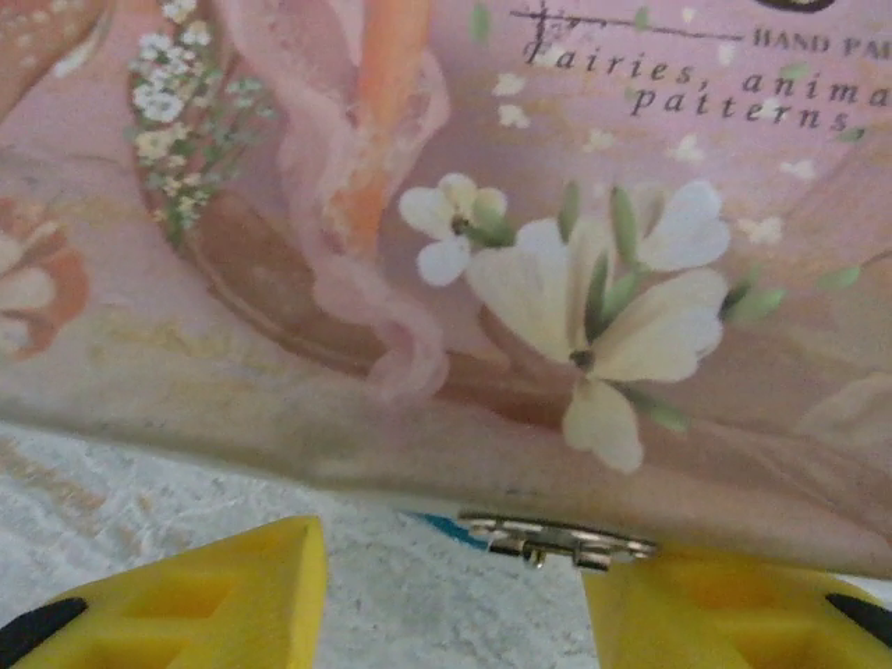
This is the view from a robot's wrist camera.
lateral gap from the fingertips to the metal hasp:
Right 0.8 cm.
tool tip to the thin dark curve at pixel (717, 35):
8.2 cm.
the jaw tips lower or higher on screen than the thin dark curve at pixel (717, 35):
Lower.
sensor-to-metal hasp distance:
6.3 cm.
